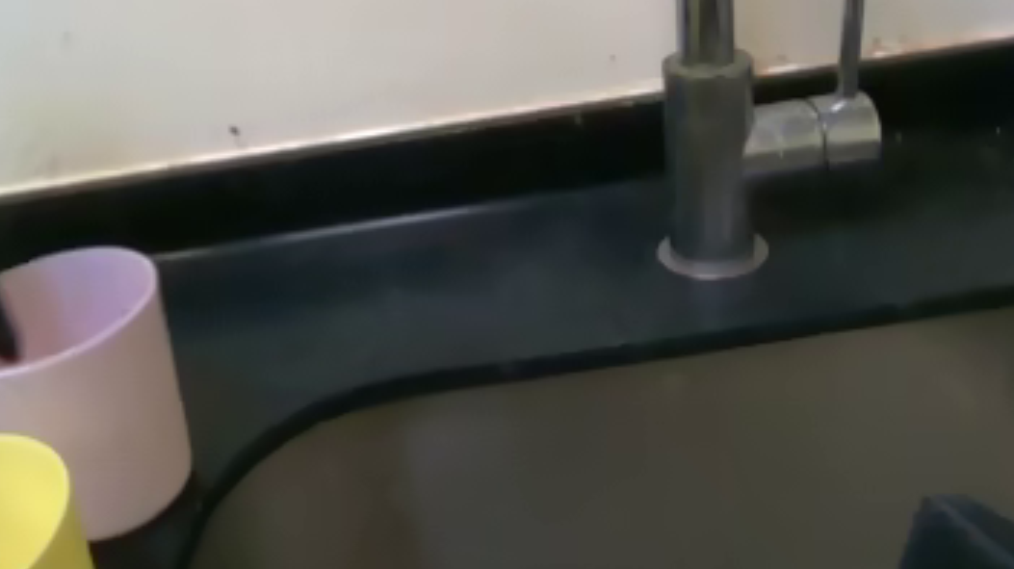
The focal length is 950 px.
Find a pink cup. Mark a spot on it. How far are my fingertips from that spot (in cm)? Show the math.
Where the fingertips would meet: pixel (443, 526), depth ≈ 9.7 cm
Pink cup: pixel (88, 397), depth ≈ 30.4 cm
Forward = object depth - fingertip depth = 30.4 - 9.7 = 20.7 cm
Right of the fingertips ≈ -11.4 cm
Down from the fingertips ≈ 3.2 cm
Total distance = √(forward² + right² + down²) = √(20.7² + (-11.4)² + 3.2²) = 23.8 cm
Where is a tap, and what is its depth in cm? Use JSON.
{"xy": [729, 142], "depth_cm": 40.4}
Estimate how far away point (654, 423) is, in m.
0.404
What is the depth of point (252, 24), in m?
0.482
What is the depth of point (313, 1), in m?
0.480
